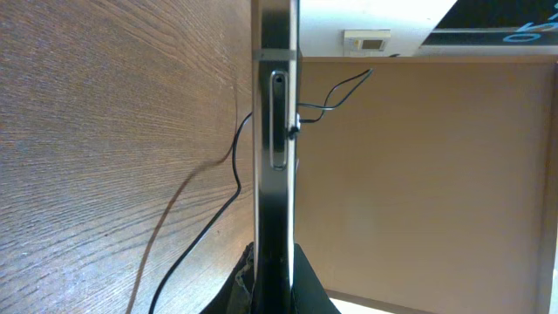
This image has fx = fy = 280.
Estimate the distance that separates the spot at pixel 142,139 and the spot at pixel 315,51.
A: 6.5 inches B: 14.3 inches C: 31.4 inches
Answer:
C
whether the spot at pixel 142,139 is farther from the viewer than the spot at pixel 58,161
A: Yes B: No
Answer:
A
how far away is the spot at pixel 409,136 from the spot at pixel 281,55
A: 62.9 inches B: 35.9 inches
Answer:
B
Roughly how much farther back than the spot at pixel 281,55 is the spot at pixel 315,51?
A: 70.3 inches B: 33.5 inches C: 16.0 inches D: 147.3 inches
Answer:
B
